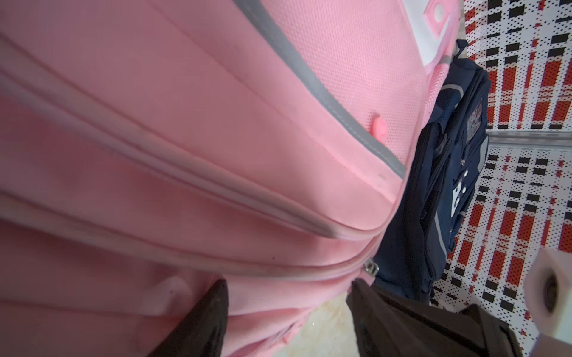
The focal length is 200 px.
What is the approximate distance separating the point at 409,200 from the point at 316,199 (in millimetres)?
253

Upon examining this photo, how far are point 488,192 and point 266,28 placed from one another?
852 mm

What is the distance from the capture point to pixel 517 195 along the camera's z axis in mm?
584

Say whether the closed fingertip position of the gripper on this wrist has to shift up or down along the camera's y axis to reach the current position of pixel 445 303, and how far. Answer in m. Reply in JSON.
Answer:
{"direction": "down", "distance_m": 0.295}

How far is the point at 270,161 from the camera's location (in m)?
0.085

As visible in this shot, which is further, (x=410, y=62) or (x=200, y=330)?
(x=410, y=62)

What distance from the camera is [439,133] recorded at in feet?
1.027

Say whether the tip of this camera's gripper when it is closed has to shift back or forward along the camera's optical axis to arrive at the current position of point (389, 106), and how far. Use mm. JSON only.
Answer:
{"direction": "forward", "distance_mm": 35}

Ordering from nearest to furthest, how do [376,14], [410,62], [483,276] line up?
[376,14]
[410,62]
[483,276]

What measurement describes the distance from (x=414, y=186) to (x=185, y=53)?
32.1 centimetres

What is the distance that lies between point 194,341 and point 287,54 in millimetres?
99

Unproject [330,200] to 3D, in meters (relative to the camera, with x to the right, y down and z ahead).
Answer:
(0.023, 0.012, 0.108)

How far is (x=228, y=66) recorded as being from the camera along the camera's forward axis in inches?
2.76

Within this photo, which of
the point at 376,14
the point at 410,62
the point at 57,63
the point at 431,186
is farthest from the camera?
the point at 431,186

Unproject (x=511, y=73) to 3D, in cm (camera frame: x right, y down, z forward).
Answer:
(57.4, -24.7, 51.1)

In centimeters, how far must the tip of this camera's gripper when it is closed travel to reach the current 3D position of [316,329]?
19.7

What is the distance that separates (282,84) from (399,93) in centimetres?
9.6

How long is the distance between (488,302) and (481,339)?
0.607 m

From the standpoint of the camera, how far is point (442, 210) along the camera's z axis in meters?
0.360

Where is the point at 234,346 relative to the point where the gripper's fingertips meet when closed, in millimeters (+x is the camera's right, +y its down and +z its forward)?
(-26, 28, 4)

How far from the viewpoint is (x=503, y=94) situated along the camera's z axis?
1.828 ft

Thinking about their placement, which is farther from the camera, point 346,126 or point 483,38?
point 483,38

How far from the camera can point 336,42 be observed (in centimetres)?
9.1

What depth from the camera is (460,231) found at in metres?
0.628

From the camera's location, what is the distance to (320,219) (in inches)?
4.11

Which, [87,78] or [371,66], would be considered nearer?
[87,78]

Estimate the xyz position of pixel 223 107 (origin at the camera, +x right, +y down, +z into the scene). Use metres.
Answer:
(-0.023, -0.023, 0.071)
